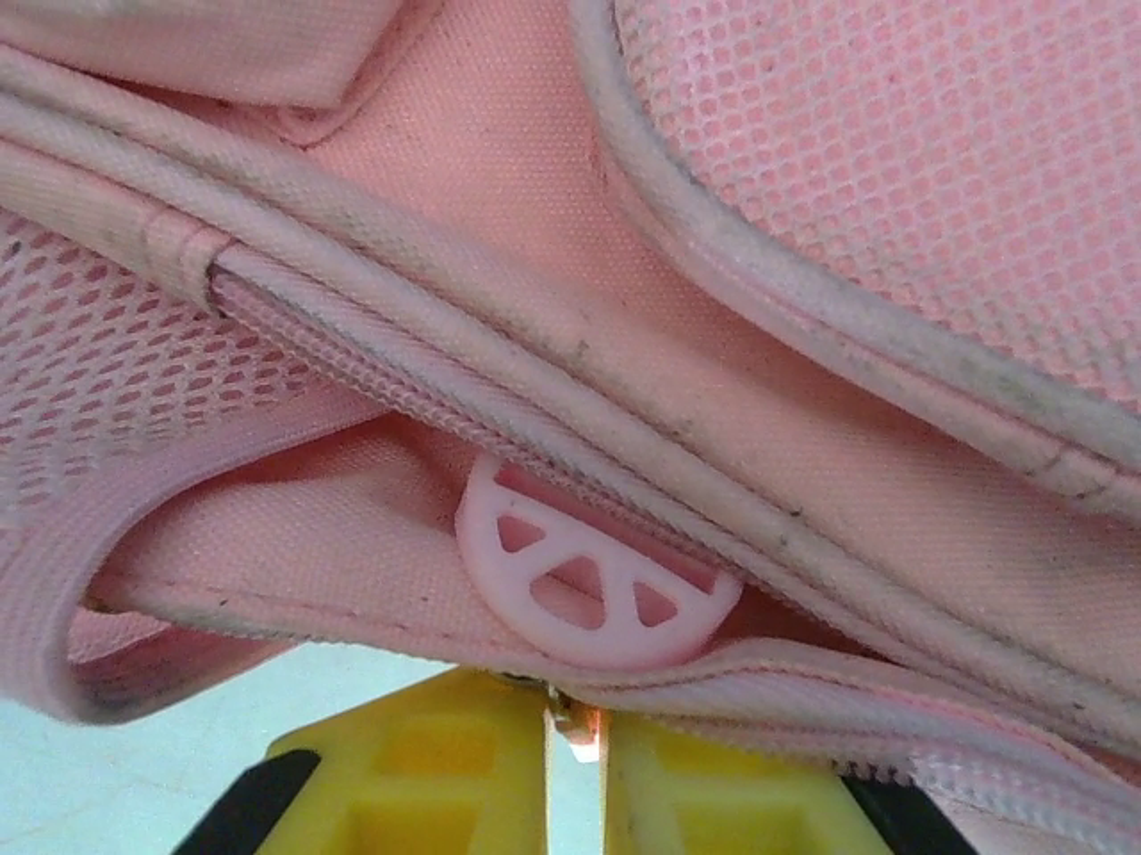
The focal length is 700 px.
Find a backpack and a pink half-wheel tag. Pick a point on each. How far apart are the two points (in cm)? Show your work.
Backpack: at (619, 417), depth ≈ 6.9 cm
Pink half-wheel tag: at (537, 570), depth ≈ 6.9 cm
Offset across the image ≈ 1.7 cm
Depth offset = 6.9 - 6.9 = 0.0 cm
Total distance = sqrt(offset across the image^2 + depth offset^2) = sqrt(1.7^2 + 0.0^2) = 1.7 cm
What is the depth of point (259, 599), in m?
0.068
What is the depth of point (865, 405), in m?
0.075
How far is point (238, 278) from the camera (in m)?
0.071
